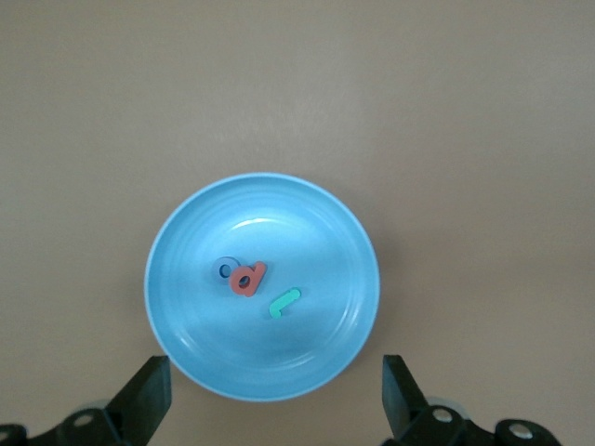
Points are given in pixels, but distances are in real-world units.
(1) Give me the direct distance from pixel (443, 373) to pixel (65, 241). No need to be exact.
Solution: Approx. 0.37 m
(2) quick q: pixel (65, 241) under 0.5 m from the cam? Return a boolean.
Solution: True
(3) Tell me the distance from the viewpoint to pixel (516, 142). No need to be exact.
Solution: Approx. 0.34 m
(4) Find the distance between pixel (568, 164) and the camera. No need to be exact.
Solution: Approx. 0.34 m
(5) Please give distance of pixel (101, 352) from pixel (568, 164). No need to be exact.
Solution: Approx. 0.47 m
